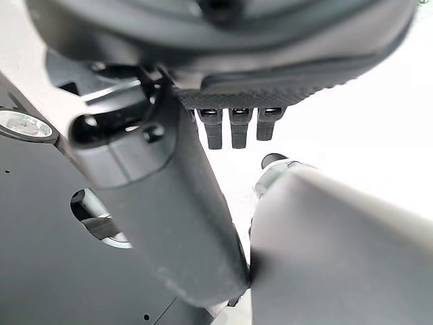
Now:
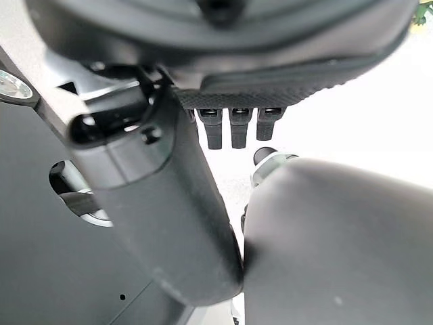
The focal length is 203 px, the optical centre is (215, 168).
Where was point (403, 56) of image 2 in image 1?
hidden
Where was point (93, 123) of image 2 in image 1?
on the gripper
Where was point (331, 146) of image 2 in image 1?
[339, 144]
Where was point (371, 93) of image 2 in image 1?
[370, 87]
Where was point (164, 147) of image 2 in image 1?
moved
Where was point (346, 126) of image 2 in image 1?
[350, 123]
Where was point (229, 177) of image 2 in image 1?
[240, 187]
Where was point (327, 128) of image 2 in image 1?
[331, 127]
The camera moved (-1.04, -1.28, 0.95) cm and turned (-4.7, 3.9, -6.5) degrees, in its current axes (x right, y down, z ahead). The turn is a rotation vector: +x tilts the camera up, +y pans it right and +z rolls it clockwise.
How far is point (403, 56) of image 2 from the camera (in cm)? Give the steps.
In image 1: hidden, so can't triangulate
Estimated depth ≈ 41.3 cm
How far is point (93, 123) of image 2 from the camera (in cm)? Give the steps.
In image 1: it moves with the camera, so can't triangulate
Estimated depth ≈ 5.9 cm
